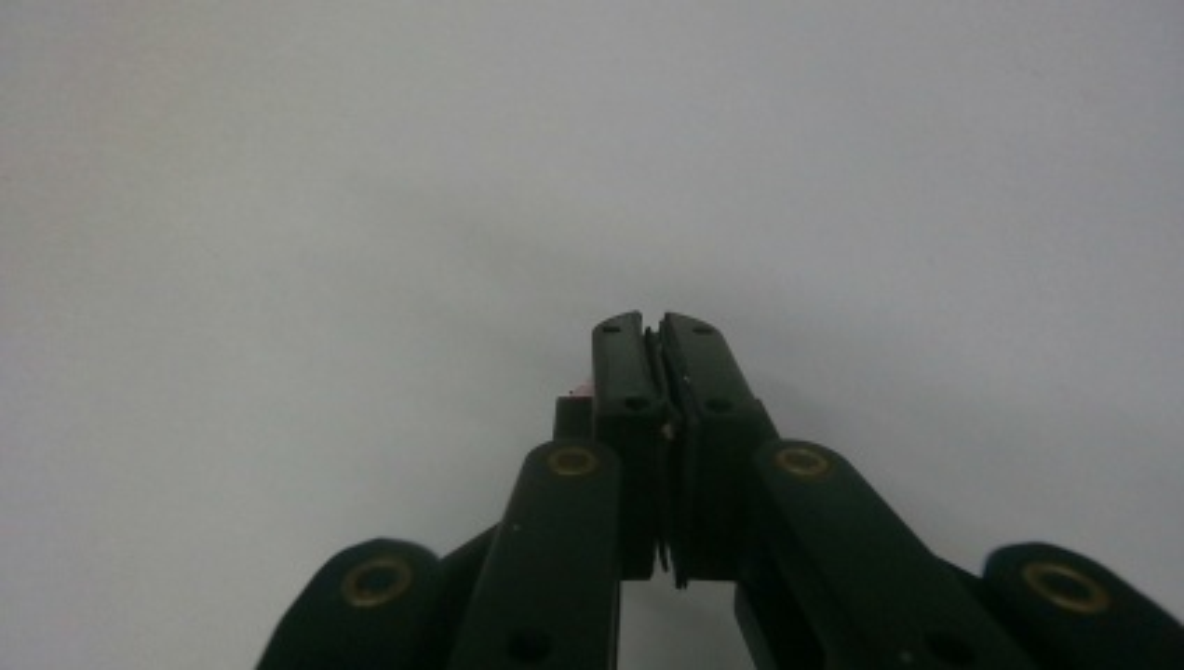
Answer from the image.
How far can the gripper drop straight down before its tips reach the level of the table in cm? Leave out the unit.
4.0
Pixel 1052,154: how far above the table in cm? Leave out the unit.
0.0
